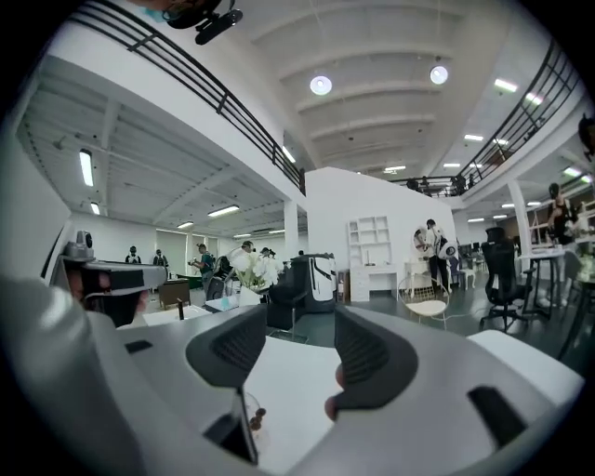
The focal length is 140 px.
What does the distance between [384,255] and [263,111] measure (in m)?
4.905

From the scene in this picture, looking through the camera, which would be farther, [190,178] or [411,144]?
[411,144]

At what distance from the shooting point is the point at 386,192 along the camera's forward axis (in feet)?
11.067

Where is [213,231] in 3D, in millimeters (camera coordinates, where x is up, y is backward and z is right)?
(300, -6766, -4612)

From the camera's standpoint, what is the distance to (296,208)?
11.427 ft

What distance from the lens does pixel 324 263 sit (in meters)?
2.629

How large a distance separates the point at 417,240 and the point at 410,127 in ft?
18.841

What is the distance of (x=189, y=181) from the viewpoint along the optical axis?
2454 mm

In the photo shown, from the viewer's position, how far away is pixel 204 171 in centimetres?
225.5

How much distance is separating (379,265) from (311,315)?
1858 mm

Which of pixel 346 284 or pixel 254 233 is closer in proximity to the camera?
pixel 346 284

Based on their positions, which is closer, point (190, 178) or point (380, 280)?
point (190, 178)

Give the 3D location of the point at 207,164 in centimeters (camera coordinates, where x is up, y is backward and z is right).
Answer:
(131.3, -207.5, -165.0)

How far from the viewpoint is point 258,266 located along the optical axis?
40.4 centimetres

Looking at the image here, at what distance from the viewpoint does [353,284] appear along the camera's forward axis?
2963mm

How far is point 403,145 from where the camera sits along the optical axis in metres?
5.573

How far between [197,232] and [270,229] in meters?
3.961

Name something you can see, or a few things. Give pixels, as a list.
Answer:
- cup (257, 422)
